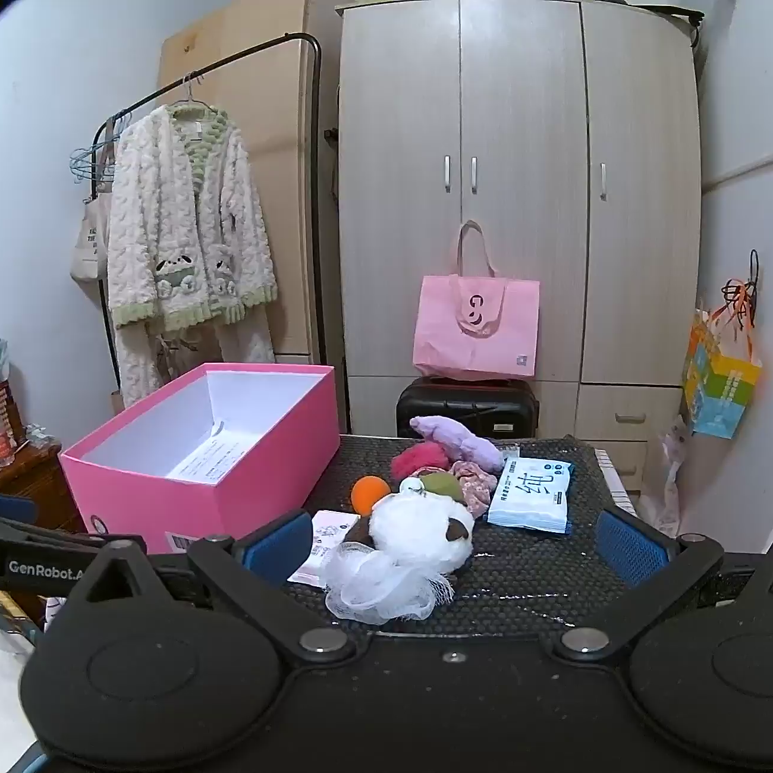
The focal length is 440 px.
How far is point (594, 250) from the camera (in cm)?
111.8
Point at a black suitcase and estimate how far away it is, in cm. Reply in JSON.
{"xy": [469, 408], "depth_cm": 108.7}
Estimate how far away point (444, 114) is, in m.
1.007
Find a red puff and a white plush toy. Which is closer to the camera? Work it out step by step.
Red puff: at (420, 458), depth ~ 46.6 cm
White plush toy: at (421, 527), depth ~ 33.6 cm
Compare the depths: 33.6 < 46.6
Closer: white plush toy
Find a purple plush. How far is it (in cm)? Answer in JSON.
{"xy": [460, 440], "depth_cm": 48.7}
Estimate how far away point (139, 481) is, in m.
0.288
